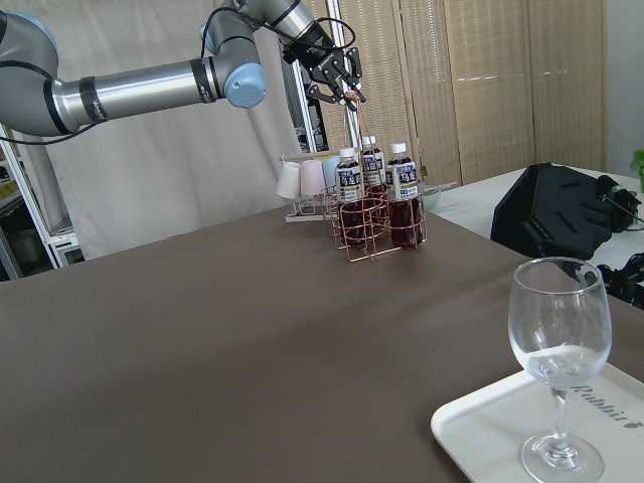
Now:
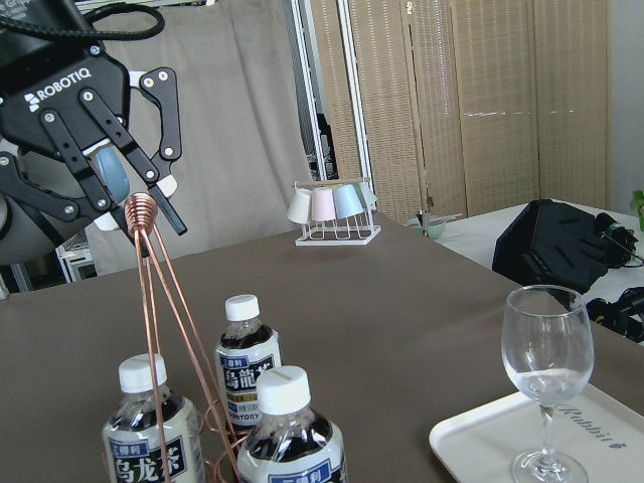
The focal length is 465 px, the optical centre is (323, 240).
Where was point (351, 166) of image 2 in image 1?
[341, 137]
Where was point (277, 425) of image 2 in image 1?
moved
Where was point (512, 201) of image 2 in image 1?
[507, 167]
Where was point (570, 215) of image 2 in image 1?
[570, 179]
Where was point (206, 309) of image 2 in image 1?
[194, 292]
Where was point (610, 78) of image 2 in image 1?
[606, 35]
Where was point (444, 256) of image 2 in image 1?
[440, 226]
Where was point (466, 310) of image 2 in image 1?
[465, 283]
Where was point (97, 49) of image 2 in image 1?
moved
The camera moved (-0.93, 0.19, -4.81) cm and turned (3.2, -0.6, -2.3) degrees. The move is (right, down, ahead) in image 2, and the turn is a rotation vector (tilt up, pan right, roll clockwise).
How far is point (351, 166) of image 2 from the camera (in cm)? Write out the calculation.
Same point in image 1: (341, 137)
Lens distortion: small
Corrected for the turn = (341, 137) rotated by (-3.2, 0.6, 2.3) degrees = (349, 165)
Shift in x = 349 − 351 = -2 px, too small to triangulate
Estimated depth ≈ 212.0 cm
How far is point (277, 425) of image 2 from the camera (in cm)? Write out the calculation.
Same point in image 1: it moved, so can't triangulate
Estimated depth ≈ 31.7 cm
